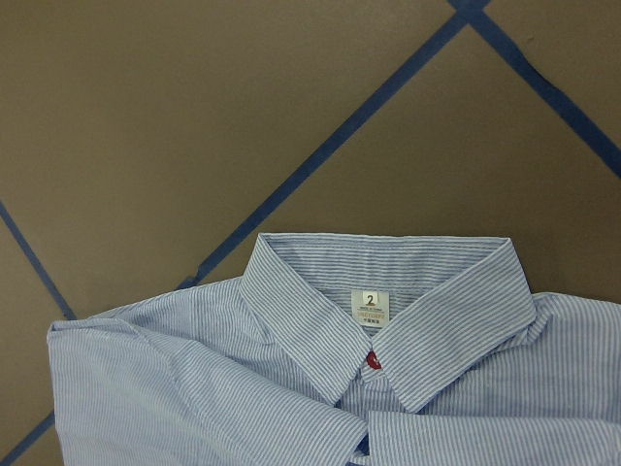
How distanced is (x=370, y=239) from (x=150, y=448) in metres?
0.25

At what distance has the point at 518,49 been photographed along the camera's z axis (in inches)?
10.14

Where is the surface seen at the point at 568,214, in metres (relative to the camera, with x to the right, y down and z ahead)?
(0.145, -0.010, 0.254)

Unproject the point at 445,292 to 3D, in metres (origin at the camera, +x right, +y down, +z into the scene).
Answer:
(0.081, 0.037, 0.272)

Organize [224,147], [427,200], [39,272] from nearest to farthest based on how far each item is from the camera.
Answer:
[427,200] < [224,147] < [39,272]

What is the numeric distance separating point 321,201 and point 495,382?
0.16 m

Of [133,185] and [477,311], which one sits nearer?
[477,311]

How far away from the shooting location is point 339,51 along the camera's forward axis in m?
0.30

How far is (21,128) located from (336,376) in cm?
35.6

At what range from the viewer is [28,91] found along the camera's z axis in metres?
0.40

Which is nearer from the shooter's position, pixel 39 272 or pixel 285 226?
pixel 285 226

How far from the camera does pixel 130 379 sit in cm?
36.6

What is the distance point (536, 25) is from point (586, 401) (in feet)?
0.71

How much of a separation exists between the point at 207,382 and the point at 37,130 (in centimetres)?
27.3

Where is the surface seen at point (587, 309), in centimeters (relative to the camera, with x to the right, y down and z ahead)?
(15.4, 4.3, 24.9)

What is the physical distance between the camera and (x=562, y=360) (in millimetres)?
261

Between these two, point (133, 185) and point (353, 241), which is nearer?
point (353, 241)

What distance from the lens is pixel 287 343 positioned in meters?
0.31

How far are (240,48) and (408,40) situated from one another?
0.392 feet

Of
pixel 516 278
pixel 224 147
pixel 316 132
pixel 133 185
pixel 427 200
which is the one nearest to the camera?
pixel 516 278

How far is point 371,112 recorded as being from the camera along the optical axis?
0.953 ft

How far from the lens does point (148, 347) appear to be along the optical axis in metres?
0.35

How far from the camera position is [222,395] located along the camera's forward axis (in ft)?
1.06
